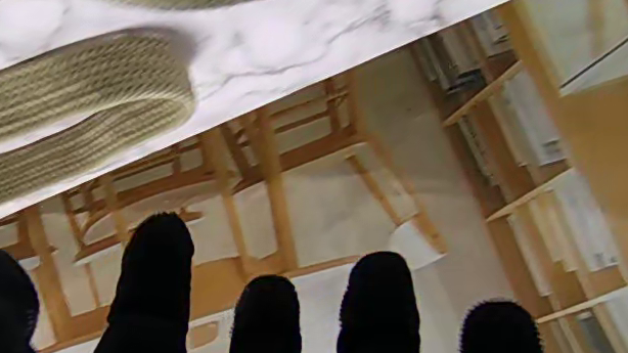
how about the point at 116,240, is it farther than 1000 millimeters from the camera
(yes/no)
Answer:
No
Tell me the distance from the camera to the point at 397,177.
Answer:
About 621 millimeters
Is the point at 585,202 further away from the camera than the point at 136,41? (yes/no)
Answer:
Yes
what depth is the point at 469,81 at
Answer:
About 654 millimeters
If you measured straight from the point at 585,202 to the point at 397,177 with a ruler, what would you get?
Answer:
About 188 millimeters
From this vantage point, how far off is the point at 591,297?
Answer:
About 583 millimeters
